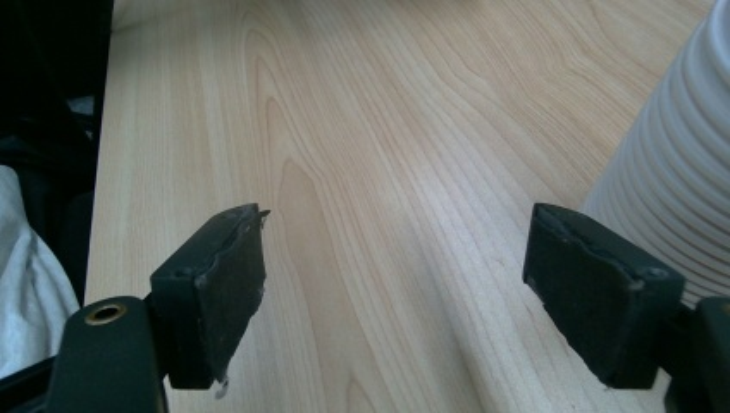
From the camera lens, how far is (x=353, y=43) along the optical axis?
271 millimetres

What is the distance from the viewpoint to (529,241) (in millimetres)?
94

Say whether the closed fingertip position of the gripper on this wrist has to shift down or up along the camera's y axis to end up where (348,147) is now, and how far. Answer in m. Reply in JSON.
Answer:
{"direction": "up", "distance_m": 0.041}

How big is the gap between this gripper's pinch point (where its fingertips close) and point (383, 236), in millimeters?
76

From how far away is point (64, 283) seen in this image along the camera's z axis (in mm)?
219

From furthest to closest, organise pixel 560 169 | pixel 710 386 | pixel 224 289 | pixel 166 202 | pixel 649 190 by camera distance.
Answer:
1. pixel 166 202
2. pixel 560 169
3. pixel 649 190
4. pixel 224 289
5. pixel 710 386

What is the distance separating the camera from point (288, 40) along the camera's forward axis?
0.941 feet

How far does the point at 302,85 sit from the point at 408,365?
19.1 cm

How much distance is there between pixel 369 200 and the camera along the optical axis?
0.200 metres

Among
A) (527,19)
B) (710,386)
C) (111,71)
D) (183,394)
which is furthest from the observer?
(111,71)

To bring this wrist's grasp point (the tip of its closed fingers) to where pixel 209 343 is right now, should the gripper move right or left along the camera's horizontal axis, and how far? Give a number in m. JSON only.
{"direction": "left", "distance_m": 0.037}

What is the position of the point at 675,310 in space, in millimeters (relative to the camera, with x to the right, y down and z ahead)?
(53, 18, 63)

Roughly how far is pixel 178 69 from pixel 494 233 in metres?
0.266

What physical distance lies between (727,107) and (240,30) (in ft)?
1.028

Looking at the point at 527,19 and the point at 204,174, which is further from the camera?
the point at 527,19

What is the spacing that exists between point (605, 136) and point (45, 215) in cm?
36.0

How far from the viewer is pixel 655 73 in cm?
21.0

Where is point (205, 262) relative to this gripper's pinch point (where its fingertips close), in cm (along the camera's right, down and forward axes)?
(-3.8, 0.4, -4.3)

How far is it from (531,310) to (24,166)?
1.143ft

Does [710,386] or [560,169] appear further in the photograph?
[560,169]

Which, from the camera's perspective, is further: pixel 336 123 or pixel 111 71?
pixel 111 71

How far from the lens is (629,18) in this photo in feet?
0.774

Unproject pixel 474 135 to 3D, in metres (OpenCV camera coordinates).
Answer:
(0.062, -0.040, 0.210)

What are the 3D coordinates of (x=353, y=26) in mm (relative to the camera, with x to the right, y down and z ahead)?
(-8, -135, 281)

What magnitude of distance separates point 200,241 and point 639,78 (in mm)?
245

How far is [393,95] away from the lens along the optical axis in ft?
0.776

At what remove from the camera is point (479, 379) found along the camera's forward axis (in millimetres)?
148
